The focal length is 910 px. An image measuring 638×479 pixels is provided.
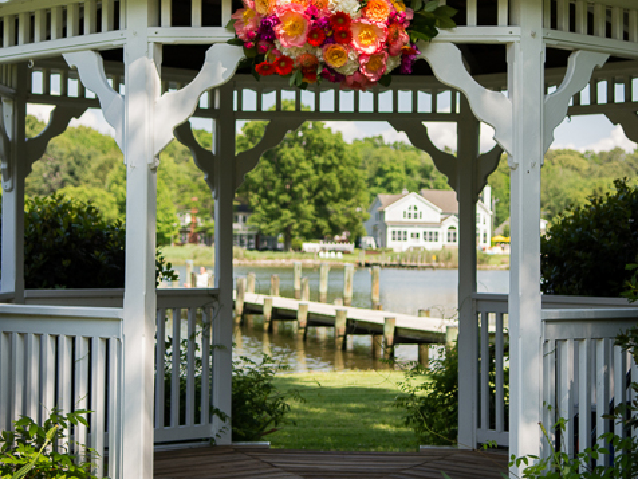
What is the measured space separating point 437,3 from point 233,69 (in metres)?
0.97

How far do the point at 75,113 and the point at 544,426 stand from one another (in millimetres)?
4098

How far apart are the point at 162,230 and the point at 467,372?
50.9 m

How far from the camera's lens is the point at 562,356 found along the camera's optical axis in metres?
4.29

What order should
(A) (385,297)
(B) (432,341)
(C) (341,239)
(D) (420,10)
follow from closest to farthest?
(D) (420,10) < (B) (432,341) < (A) (385,297) < (C) (341,239)

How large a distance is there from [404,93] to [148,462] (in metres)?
3.95

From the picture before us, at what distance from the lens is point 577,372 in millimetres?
4385

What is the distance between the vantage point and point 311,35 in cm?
397

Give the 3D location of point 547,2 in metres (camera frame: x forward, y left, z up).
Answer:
(4.23, -1.07, 1.11)

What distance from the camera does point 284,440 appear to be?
29.8ft

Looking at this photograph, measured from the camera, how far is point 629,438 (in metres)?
4.12

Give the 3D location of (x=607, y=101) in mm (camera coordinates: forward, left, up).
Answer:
(6570, -2099, 1004)

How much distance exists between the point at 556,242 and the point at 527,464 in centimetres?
382

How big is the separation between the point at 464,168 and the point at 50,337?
333 cm

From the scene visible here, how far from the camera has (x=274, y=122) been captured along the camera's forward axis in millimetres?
7083

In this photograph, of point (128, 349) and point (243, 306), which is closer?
point (128, 349)

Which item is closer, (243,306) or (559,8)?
(559,8)

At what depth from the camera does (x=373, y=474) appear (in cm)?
560

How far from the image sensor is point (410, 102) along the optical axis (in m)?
6.99

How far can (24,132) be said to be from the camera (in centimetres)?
633

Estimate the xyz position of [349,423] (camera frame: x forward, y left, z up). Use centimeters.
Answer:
(1039, -34, -207)

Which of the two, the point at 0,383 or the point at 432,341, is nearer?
the point at 0,383

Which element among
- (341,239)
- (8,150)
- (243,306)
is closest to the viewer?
(8,150)
